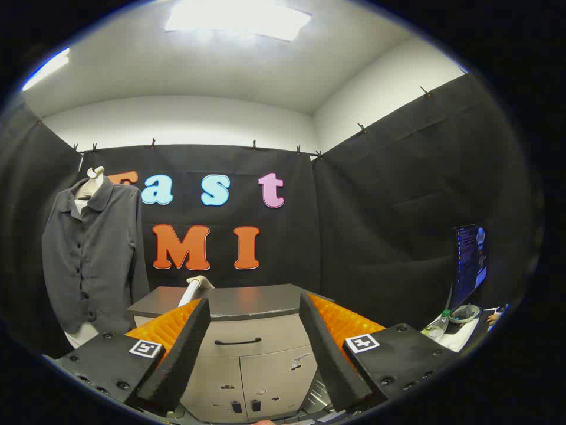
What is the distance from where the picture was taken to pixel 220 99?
2.050 meters

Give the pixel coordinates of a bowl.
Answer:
(463, 313)

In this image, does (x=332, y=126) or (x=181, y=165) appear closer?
(x=181, y=165)

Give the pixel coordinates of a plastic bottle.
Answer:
[438, 326]

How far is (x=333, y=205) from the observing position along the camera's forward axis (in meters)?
1.494

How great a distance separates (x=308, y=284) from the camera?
4.610 feet

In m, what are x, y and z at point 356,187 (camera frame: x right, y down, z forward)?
(0.529, -0.206, 1.306)

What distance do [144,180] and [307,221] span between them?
131.0 centimetres

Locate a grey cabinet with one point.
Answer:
[248, 330]

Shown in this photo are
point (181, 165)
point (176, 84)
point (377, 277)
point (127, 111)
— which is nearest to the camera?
point (377, 277)

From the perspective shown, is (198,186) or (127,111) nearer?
(198,186)

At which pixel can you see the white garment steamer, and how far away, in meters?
(194, 288), 0.549 meters

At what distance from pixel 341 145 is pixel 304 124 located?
4.365 ft

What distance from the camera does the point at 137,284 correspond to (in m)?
0.450

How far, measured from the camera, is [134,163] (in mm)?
1117

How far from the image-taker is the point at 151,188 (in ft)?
3.707

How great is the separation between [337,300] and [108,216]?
152.5cm

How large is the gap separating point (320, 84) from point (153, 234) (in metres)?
2.635

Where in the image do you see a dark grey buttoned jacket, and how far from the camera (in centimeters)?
(91, 259), 37.1 centimeters

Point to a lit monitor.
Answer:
(469,262)

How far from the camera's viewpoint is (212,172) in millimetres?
1353

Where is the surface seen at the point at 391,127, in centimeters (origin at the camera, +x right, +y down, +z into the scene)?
(72.6, -62.4, 99.5)

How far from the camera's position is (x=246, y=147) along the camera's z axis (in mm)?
1539
